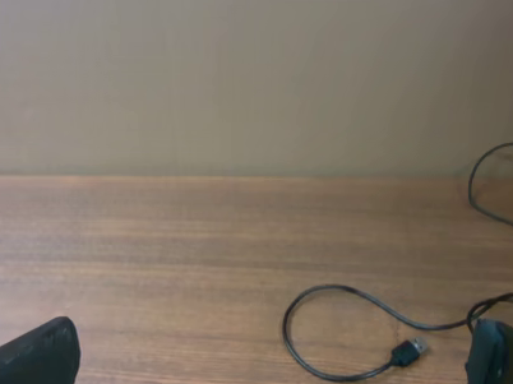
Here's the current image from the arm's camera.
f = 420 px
1. Looking down from my wrist, is the connector at (407, 352) off to my left?
no
2. Measured only along the gripper's pointing direction, how far away from the fingertips is the connector at (407, 352)? Measure in mm.
166
3. How far vertically does the connector at (407, 352) sit from the gripper's forward line, in the gripper's own frame? Measure in mm.
down by 177
